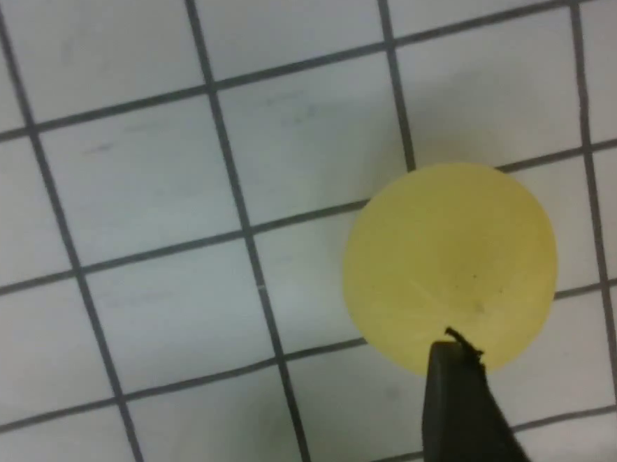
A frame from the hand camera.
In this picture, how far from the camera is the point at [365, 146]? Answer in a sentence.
The point at [365, 146] is at a depth of 172 millimeters.
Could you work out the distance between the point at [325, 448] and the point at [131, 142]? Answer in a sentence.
The direct distance between the point at [325, 448] and the point at [131, 142] works out to 107 millimeters.
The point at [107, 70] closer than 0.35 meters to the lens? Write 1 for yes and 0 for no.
1
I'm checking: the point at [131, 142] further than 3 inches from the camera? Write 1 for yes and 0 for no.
1
